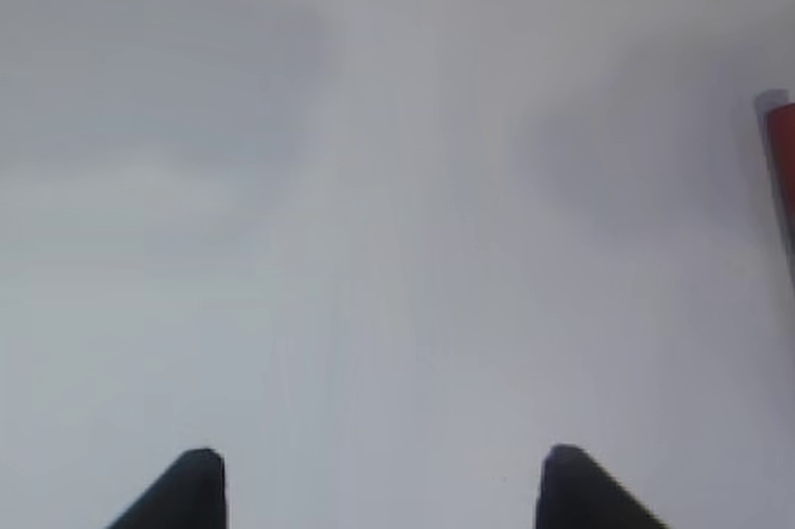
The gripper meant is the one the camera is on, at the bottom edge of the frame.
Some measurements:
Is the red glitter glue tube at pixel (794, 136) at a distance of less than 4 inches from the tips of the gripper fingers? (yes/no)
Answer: No.
